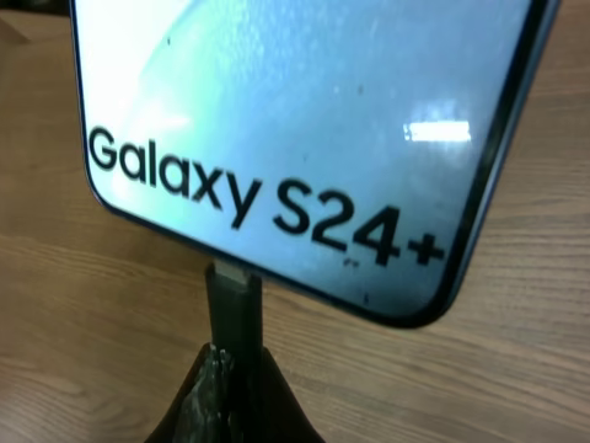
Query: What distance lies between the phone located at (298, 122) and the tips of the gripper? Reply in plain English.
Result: Approximately 6.2 cm.
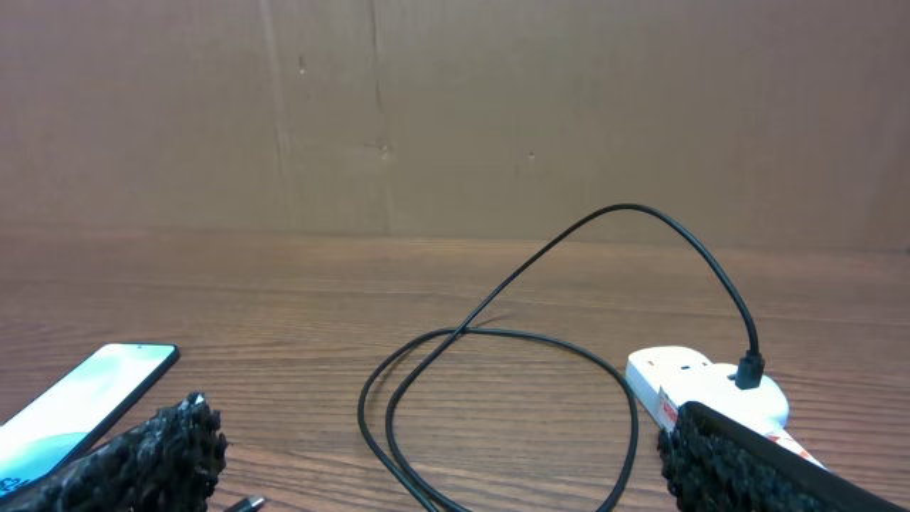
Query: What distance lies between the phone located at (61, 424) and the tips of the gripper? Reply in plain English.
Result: Approximately 38.0 cm.
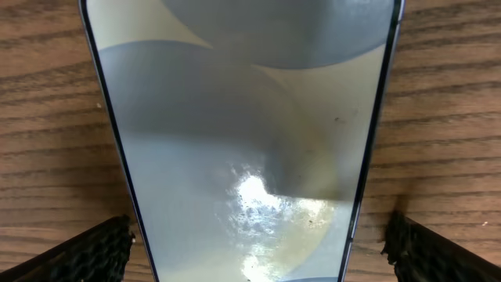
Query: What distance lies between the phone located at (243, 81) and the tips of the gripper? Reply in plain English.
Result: Approximately 5.7 cm.
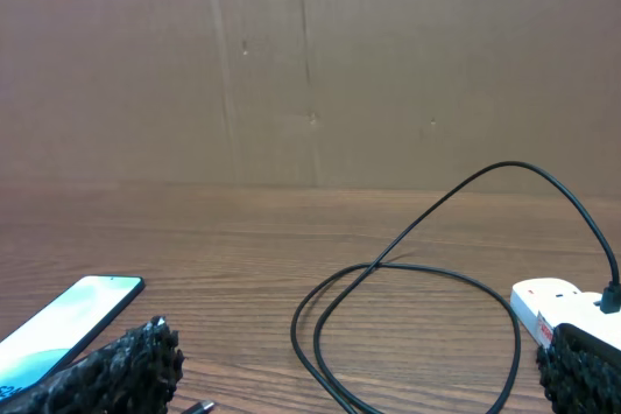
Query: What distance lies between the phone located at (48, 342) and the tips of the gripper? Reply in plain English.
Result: Approximately 38.0 cm.
